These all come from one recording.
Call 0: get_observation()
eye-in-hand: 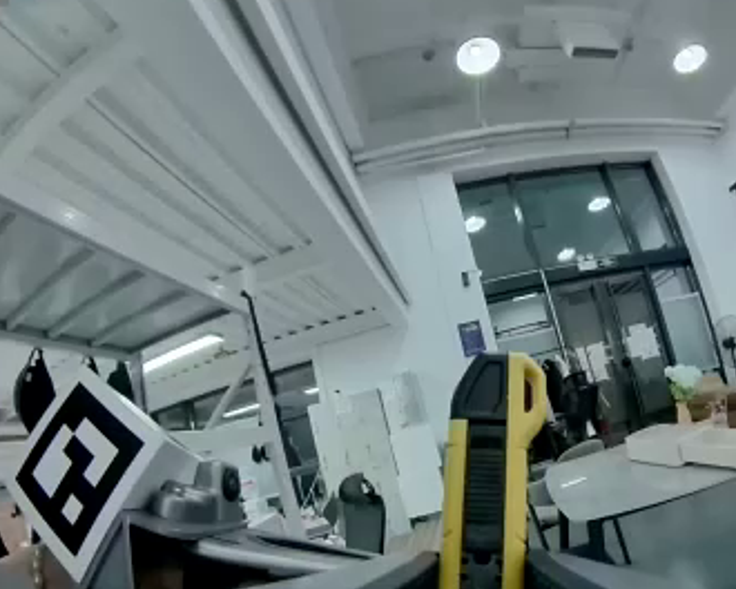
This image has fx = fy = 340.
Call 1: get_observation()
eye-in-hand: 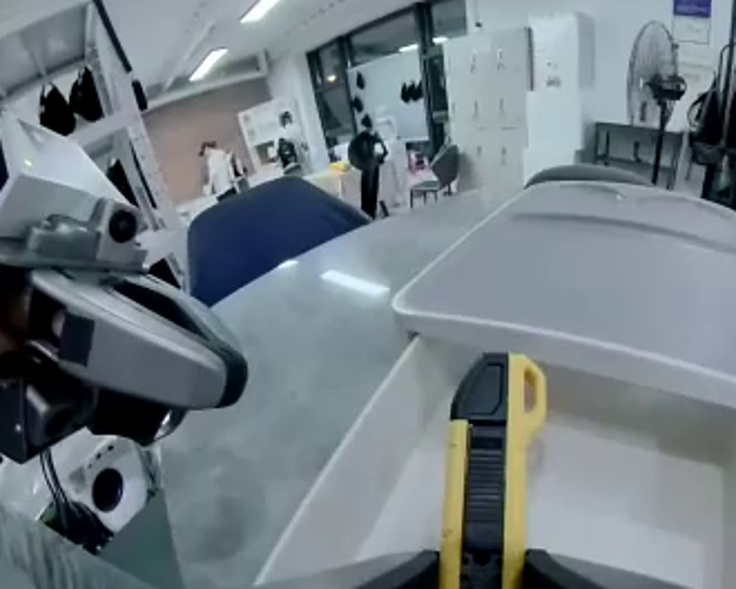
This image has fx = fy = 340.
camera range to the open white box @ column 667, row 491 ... 0.1 metres
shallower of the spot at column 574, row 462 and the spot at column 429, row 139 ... the spot at column 574, row 462
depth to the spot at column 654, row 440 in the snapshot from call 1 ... 0.1 metres
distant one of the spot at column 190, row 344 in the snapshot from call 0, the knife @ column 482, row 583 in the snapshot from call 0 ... the spot at column 190, row 344 in the snapshot from call 0
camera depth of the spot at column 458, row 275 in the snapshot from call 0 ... 4.4 metres
